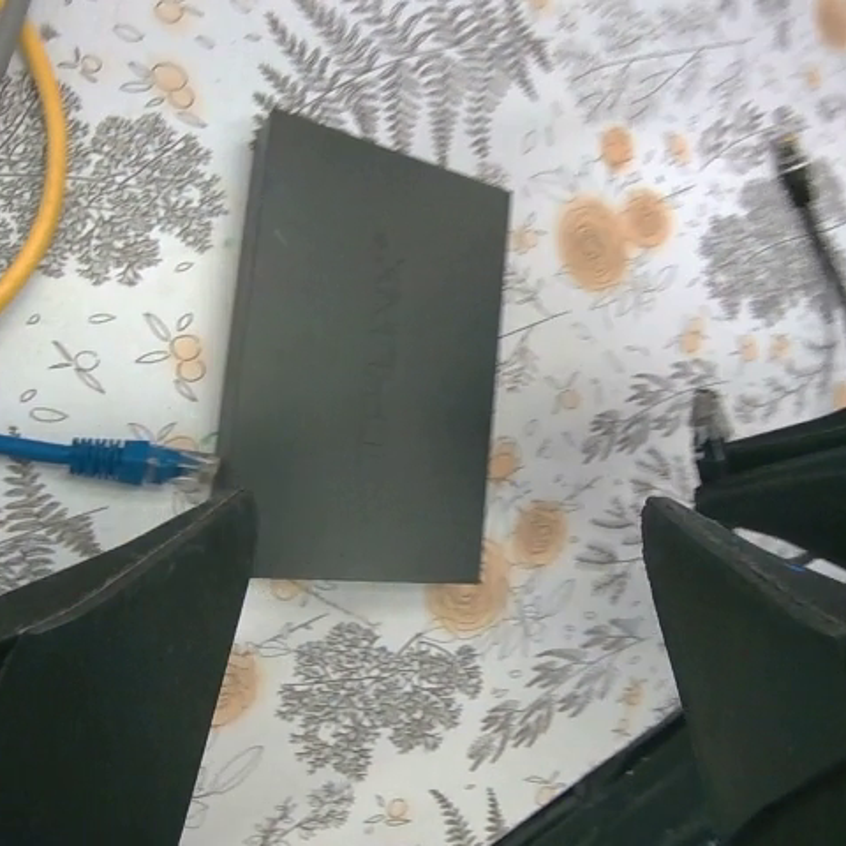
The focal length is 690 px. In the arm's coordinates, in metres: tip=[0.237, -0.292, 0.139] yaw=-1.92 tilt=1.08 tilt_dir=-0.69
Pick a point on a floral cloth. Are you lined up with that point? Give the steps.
Floral cloth: at (406, 714)
Going straight down, the gripper lands at: (299, 508)
Gap right in the picture ≈ 0.054 m
Gap up in the picture ≈ -0.082 m
Picture right, in the arm's axes = (cos(yaw), sin(yaw)) = (cos(-1.92), sin(-1.92)) = (-0.342, -0.940)
Picture up, in the arm's axes = (-sin(yaw), cos(yaw)) = (0.940, -0.342)
Move = gap right · picture right + gap up · picture up = 0.054 · (-0.342, -0.940) + (-0.082) · (0.940, -0.342) = (-0.096, -0.023) m
Goal = tip + move = (0.237, -0.292) + (-0.096, -0.023) = (0.141, -0.315) m
Length of the move = √((-0.096)² + (-0.023)²) = 0.099 m
Lined up (within 0.02 m)? 0.099 ≥ 0.02, so no
